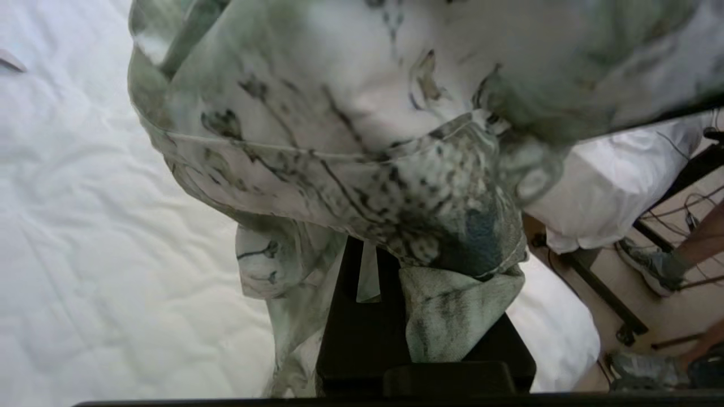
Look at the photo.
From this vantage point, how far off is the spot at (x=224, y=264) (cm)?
45.1

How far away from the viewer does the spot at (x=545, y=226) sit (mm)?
1173

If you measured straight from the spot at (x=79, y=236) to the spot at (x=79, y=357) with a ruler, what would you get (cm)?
14.1

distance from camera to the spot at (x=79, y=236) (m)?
0.415

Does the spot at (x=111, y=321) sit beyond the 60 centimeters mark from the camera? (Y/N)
N.

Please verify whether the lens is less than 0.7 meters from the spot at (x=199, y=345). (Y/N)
Y.

